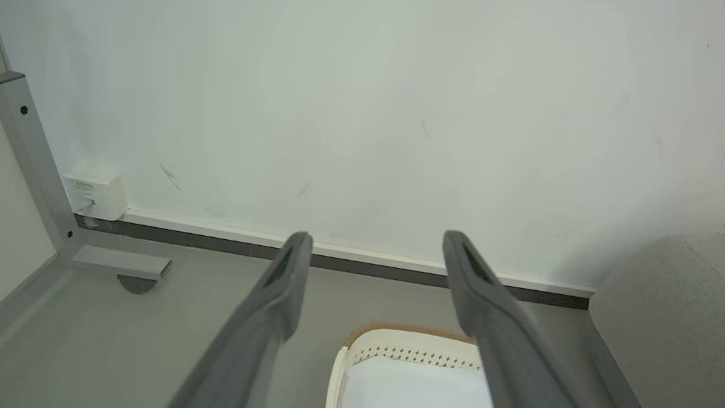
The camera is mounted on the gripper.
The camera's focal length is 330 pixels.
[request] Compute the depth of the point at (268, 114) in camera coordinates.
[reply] About 59.1cm.
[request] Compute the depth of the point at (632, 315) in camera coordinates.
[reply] About 54.2cm.
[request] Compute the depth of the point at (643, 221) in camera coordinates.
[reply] About 66.6cm.
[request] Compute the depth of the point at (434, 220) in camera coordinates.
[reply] About 69.2cm.
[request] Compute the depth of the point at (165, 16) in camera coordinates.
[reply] About 51.6cm.
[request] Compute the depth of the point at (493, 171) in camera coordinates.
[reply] About 62.6cm.
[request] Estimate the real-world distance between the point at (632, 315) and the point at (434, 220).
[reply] Straight line: 39.0cm.
